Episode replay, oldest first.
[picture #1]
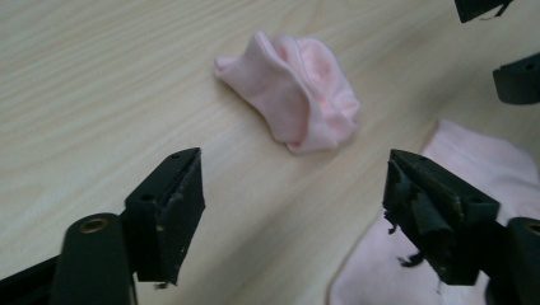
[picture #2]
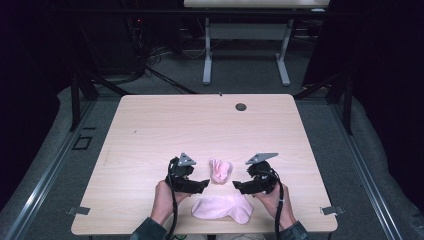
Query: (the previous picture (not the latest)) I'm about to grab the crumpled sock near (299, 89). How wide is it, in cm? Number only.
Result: 8.2
